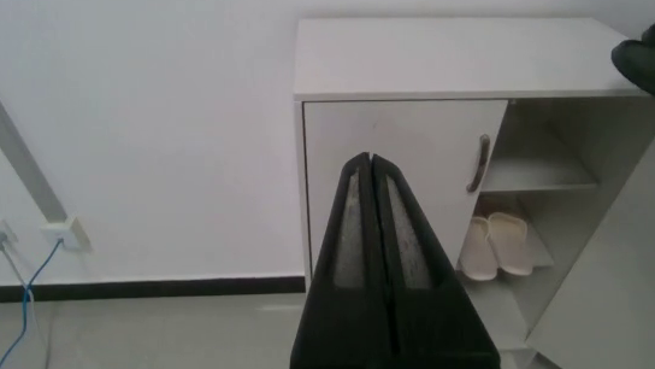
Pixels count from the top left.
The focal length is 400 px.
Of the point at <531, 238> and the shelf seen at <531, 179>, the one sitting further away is the point at <531, 238>.
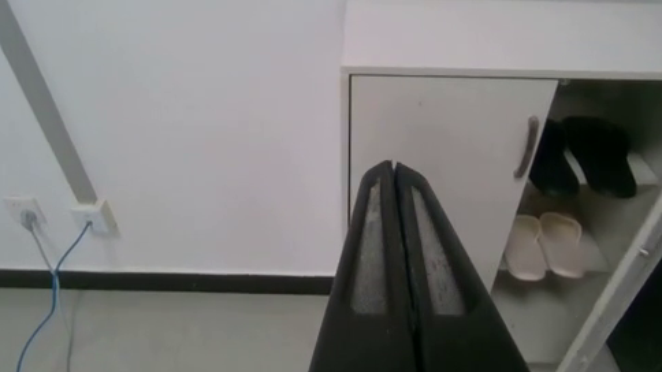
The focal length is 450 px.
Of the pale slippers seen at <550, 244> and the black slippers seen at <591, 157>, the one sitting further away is the pale slippers.
